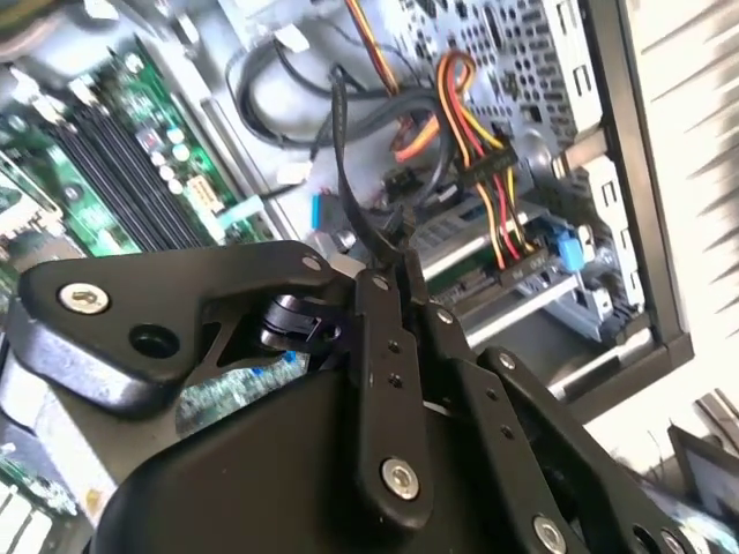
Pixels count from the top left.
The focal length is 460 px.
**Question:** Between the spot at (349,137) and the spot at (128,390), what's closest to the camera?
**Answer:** The spot at (128,390).

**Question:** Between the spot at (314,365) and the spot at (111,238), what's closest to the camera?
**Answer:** The spot at (314,365).

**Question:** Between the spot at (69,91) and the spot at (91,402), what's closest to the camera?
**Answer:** The spot at (91,402).

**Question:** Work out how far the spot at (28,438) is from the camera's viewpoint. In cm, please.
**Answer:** Around 7.2 centimetres.

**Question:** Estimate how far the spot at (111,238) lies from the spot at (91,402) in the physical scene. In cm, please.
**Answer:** Around 25.8 centimetres.

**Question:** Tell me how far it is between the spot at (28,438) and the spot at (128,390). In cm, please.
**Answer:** Around 2.4 centimetres.

